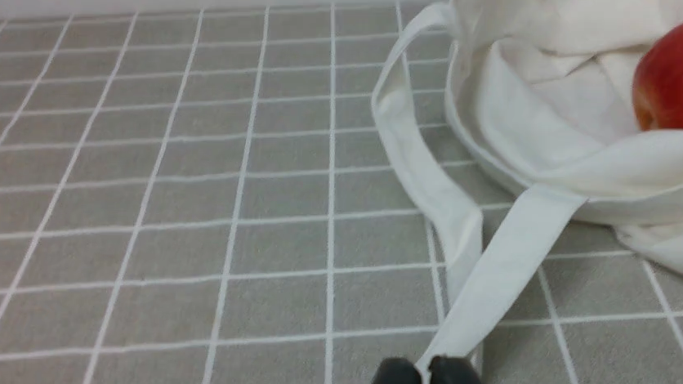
Input: What distance is the spot at (469, 170) from the camera at? Give it in meters. No need to be exact.
Output: about 0.39 m
Input: How far into the scene is the spot at (108, 259), counting from the camera? Give it in meters. No need to be exact.
Output: about 0.35 m
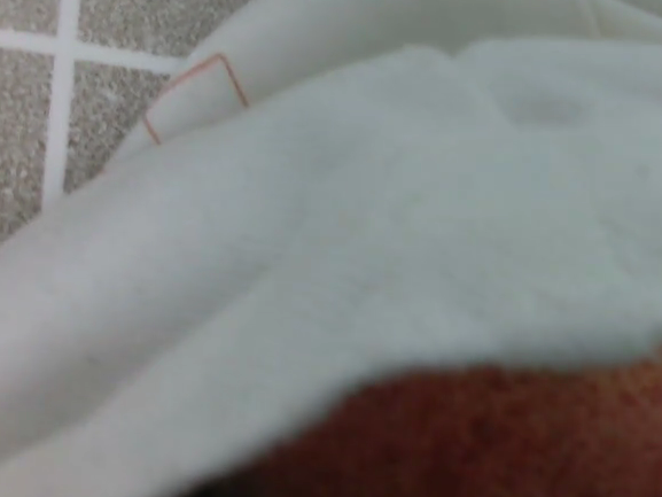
Input: What distance is the spot at (616, 437) from the camera at? Give it in meters. No need to be exact.
Output: about 0.10 m
Input: How far into the scene is the spot at (65, 179), counting from the camera? Give it in meters. No need to be exact.
Output: about 0.16 m
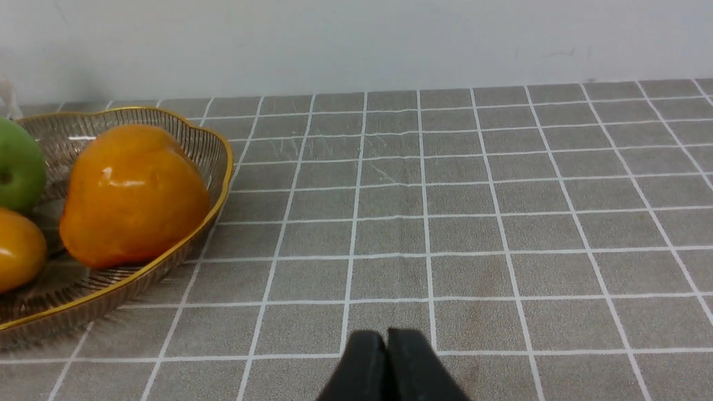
Input: What distance is the spot at (370, 73) from the camera at? Give it in meters. No need to be exact.
Output: about 0.58 m
Input: How far into the scene is the spot at (227, 16), counting from the camera? Give it in meters. No need to be exact.
Output: about 0.55 m
